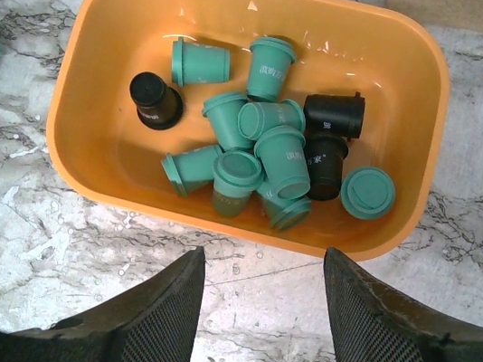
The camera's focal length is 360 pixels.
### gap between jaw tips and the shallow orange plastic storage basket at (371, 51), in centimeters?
19.4 cm

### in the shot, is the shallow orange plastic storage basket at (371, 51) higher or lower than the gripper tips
higher

